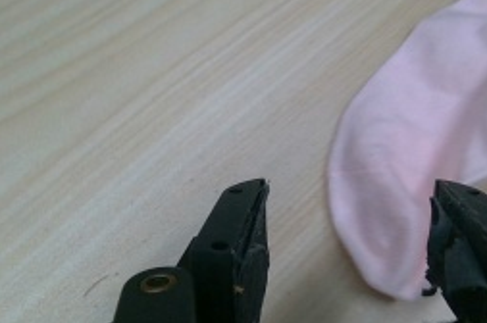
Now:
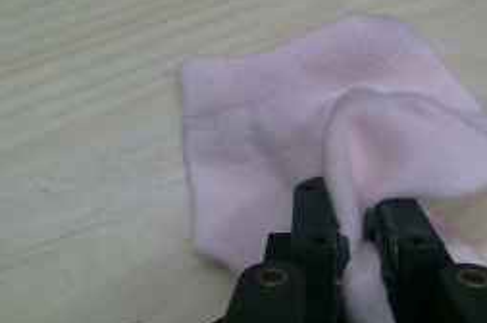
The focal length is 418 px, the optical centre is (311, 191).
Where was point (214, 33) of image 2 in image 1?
out of view
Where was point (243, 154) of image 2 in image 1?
out of view
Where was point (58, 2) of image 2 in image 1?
out of view
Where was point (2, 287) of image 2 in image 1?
out of view
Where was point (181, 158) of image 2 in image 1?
out of view
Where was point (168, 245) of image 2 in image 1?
out of view
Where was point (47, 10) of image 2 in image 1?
out of view
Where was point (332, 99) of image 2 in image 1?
out of view
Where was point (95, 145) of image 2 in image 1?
out of view
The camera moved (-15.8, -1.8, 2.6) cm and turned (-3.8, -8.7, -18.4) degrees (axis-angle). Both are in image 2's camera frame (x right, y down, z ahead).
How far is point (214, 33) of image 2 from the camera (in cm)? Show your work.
In image 1: out of view, so can't triangulate
Depth by eye: about 12.9 cm
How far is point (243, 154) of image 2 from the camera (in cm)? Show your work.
In image 1: out of view, so can't triangulate
Depth by eye: about 10.0 cm
